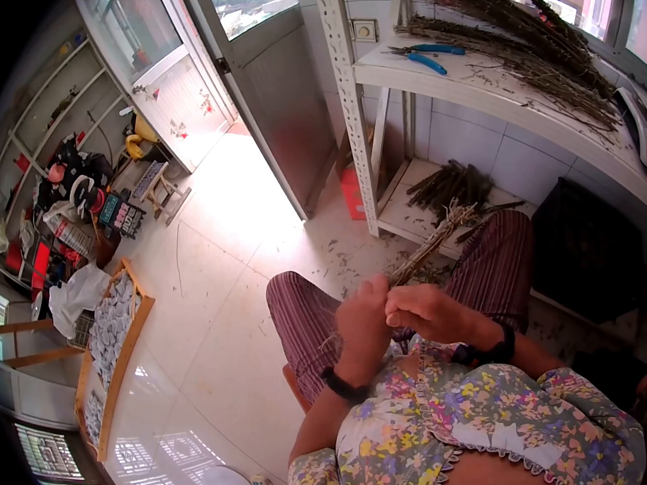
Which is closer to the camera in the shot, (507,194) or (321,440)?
(321,440)

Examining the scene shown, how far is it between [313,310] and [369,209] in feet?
1.81

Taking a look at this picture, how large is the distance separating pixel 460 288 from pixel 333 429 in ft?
1.22

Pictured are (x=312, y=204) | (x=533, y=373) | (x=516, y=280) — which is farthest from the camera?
(x=312, y=204)

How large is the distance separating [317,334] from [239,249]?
3.223ft

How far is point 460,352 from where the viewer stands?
30.8 cm

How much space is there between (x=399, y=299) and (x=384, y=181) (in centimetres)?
99.3

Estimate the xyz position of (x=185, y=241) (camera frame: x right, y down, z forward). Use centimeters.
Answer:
(-94.0, -1.6, 155.9)

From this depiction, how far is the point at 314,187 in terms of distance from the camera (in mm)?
1327

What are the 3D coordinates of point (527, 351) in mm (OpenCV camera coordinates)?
(278, 152, 248)

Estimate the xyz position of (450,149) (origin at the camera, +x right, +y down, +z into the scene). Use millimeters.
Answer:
(552, -426, 998)

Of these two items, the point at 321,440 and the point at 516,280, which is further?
the point at 516,280

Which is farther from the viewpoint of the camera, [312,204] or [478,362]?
[312,204]

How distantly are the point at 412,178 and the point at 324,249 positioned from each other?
1.754 ft

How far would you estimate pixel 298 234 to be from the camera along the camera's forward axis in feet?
4.28

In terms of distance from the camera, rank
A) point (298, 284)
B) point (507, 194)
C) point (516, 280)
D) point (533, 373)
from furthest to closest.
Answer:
point (507, 194)
point (298, 284)
point (516, 280)
point (533, 373)

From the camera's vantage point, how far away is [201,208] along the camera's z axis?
168.3 cm

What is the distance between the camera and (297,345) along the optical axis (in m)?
0.52

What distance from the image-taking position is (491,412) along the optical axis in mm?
170

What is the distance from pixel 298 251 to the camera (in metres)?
1.27

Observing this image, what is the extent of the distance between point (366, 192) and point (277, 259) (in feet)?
1.98

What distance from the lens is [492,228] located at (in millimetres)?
469

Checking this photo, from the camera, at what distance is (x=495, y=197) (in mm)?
958
